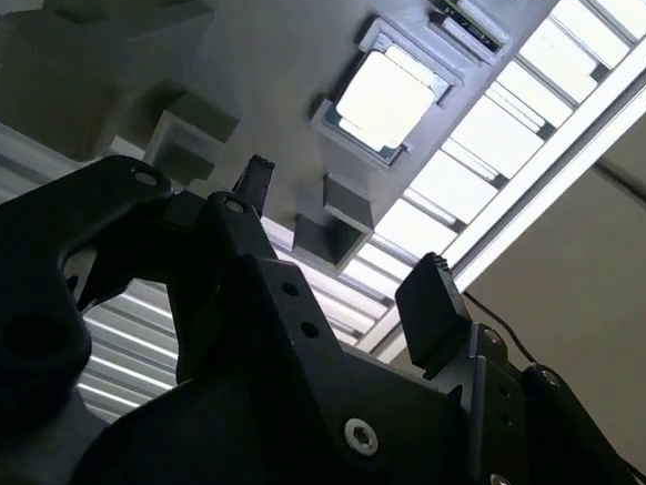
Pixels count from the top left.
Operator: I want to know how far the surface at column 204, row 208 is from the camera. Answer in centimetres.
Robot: 10.6 centimetres
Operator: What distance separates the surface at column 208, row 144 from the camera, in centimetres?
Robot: 26.0 centimetres
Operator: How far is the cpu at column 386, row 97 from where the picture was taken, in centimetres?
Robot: 23.0 centimetres
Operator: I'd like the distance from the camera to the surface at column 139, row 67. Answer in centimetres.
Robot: 13.3 centimetres
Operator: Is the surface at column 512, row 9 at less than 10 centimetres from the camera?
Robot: no
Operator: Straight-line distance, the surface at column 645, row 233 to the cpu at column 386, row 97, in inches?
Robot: 52.6 inches
